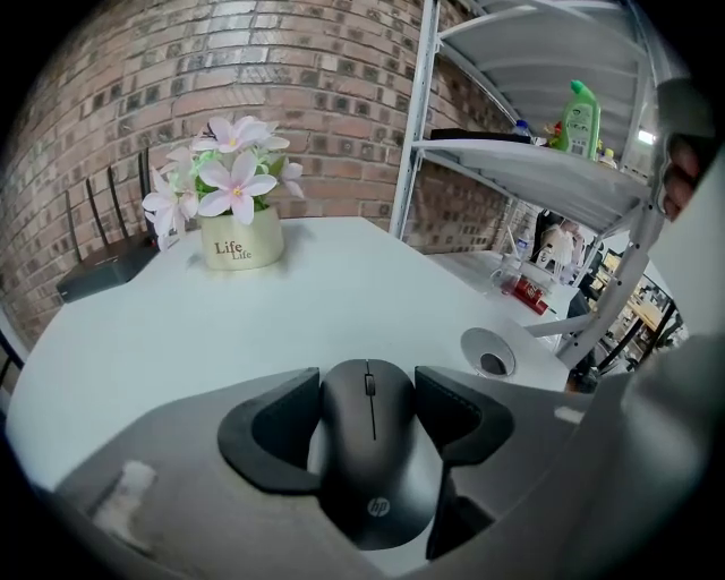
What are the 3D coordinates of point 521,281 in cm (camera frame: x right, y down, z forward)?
(59.6, -1.3, 52.0)

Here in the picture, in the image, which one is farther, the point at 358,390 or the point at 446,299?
the point at 446,299

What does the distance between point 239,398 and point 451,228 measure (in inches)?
36.18

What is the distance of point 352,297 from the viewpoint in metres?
0.19

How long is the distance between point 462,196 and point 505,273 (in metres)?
0.41

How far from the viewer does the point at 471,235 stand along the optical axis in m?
0.88

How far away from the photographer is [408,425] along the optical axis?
0.244 feet

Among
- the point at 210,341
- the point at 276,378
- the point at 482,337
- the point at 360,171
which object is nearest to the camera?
the point at 276,378

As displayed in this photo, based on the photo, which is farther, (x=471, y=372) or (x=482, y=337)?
(x=482, y=337)

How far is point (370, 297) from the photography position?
0.20 metres

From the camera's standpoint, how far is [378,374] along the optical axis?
9.2 cm

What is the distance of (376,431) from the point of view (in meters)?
0.07

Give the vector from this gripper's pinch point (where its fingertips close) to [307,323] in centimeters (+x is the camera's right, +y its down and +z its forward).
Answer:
(-6.2, -1.7, 4.4)

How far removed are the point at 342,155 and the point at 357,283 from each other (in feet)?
1.37

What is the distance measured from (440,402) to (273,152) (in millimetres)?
283

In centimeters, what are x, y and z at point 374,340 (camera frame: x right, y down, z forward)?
(0.8, 4.9, 14.7)

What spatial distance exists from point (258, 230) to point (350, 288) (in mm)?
144

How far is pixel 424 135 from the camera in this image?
1.342ft

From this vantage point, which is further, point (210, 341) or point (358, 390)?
point (210, 341)

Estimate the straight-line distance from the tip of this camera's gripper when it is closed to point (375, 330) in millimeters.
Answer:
49

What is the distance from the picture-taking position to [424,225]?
2.261ft

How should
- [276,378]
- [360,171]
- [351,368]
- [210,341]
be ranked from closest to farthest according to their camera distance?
1. [276,378]
2. [351,368]
3. [210,341]
4. [360,171]

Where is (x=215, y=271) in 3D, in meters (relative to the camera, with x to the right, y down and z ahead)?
(-0.216, -0.020, 0.201)

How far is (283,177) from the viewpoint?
0.20 metres

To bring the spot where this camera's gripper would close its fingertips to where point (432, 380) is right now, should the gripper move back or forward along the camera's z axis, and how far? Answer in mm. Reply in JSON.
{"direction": "back", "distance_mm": 38}

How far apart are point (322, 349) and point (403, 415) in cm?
8.1

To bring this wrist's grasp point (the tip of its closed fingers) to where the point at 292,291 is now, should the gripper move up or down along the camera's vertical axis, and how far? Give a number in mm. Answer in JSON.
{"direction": "up", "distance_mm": 45}
